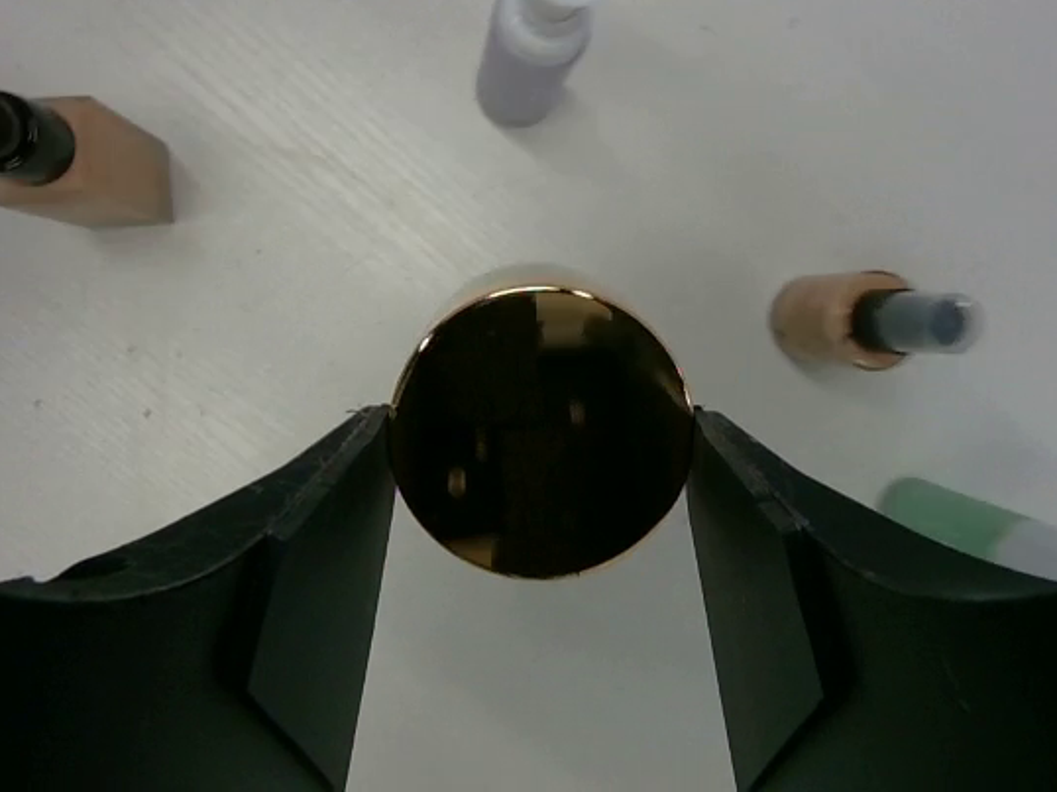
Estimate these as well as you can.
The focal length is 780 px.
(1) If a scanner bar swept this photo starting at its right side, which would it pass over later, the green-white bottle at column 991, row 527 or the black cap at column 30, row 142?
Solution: the black cap
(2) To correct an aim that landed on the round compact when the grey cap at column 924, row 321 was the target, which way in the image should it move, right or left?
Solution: right
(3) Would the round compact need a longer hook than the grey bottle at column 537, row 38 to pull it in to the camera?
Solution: no
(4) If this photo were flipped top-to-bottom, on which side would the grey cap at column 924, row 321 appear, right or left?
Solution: right
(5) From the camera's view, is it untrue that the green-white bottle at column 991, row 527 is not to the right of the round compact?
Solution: yes
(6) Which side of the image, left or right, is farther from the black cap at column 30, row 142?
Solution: right
